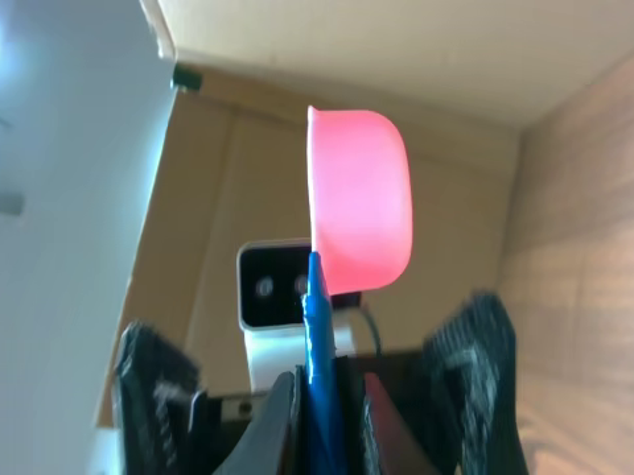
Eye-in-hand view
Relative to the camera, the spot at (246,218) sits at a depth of 0.9 m.
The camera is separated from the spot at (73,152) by 2.2 m.
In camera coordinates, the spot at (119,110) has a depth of 2.2 m.
